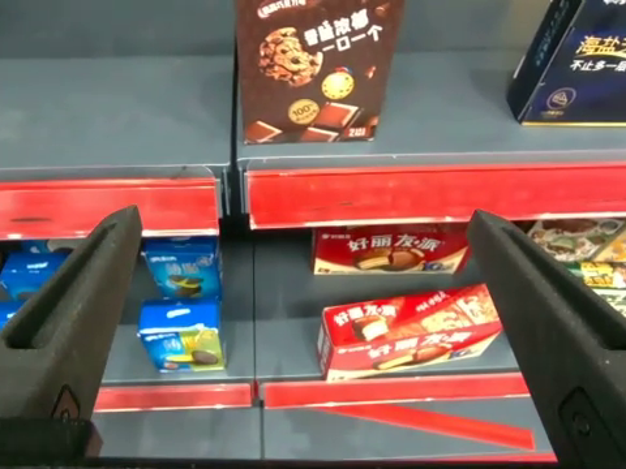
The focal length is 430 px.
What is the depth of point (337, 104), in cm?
27.4
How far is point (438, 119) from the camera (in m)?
0.313
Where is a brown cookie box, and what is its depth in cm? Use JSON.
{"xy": [311, 65], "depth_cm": 25.2}
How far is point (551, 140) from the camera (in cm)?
29.8
